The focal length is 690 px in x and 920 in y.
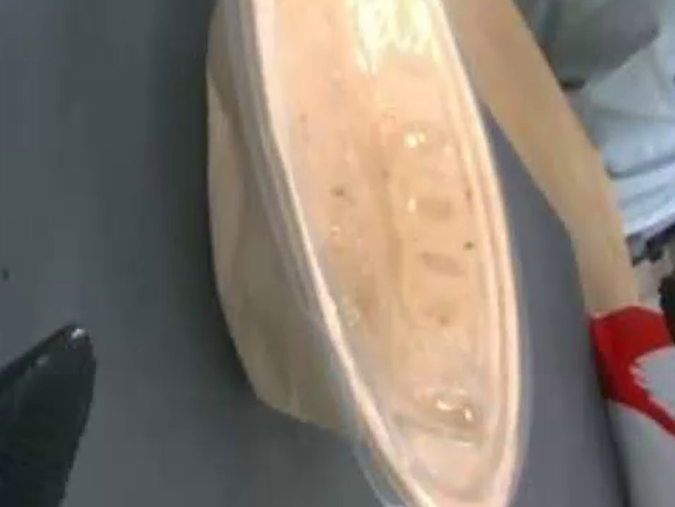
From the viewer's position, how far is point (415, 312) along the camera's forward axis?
0.857ft

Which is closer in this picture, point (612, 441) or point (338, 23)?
point (338, 23)

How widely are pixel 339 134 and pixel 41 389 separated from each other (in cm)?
19.3

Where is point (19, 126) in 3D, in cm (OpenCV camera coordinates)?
(-8.4, -2.5, 17.8)

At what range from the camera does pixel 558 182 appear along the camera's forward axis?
728 millimetres

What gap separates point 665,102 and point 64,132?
102.8 centimetres

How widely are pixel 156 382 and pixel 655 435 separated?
50.4cm

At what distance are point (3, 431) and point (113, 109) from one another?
0.439ft

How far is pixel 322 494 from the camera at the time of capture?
241mm

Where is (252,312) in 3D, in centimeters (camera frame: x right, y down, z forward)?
(-2.6, 1.3, 20.5)

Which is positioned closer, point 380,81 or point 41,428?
point 41,428

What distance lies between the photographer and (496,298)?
0.875ft

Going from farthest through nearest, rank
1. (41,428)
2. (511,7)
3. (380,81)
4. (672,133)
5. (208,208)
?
(672,133) → (511,7) → (380,81) → (208,208) → (41,428)

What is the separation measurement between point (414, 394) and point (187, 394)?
7.0 cm

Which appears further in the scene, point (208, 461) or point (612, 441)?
point (612, 441)

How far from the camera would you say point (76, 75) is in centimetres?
20.1

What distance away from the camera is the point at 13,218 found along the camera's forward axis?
16.9cm

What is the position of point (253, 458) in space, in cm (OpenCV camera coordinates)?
(-2.7, 4.9, 21.7)

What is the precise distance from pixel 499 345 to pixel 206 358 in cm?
10.8

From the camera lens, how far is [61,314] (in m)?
0.173

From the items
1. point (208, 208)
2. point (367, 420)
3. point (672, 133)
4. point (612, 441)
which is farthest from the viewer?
point (672, 133)

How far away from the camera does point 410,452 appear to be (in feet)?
0.592

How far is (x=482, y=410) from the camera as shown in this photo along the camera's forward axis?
232 mm
